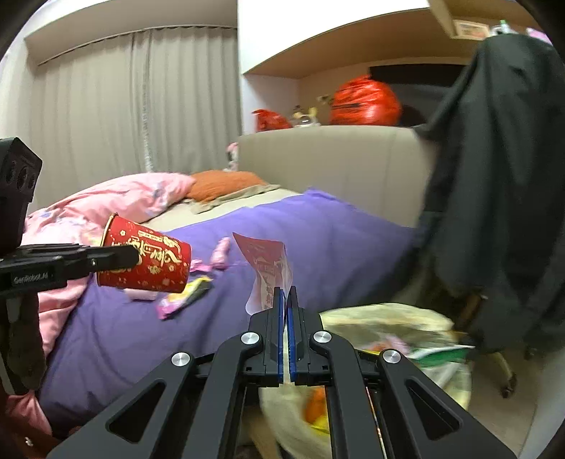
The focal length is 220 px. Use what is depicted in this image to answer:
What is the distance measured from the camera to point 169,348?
288 millimetres

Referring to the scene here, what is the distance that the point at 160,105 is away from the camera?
174.2cm

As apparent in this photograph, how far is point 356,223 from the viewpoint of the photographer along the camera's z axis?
0.697 m

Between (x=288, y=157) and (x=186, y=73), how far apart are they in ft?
5.711

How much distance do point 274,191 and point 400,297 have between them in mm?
794

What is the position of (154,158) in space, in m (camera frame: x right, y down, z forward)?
(-1.290, -0.733, 1.903)

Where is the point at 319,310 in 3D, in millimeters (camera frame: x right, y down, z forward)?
(65, 142, 372)

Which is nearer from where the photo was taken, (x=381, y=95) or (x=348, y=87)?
(x=381, y=95)

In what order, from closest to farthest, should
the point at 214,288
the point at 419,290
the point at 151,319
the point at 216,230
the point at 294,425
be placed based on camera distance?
the point at 294,425
the point at 151,319
the point at 214,288
the point at 216,230
the point at 419,290

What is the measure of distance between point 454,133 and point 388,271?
1.357 ft

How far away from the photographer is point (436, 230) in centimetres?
50.8

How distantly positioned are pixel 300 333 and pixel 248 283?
0.372 metres

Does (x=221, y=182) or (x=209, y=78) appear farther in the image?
(x=209, y=78)

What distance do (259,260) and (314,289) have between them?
0.962 feet

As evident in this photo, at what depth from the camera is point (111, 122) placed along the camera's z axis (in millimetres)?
1484

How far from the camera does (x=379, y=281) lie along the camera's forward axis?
455mm

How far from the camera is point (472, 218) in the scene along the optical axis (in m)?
0.358

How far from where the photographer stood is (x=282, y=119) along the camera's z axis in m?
1.483

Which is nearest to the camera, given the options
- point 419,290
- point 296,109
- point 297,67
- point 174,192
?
point 419,290

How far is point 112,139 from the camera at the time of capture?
155.6 centimetres

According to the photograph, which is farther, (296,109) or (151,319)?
(296,109)

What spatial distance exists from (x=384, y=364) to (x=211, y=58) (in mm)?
2750

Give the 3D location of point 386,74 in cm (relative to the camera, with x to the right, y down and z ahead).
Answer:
(63.5, -96.1, 101.4)
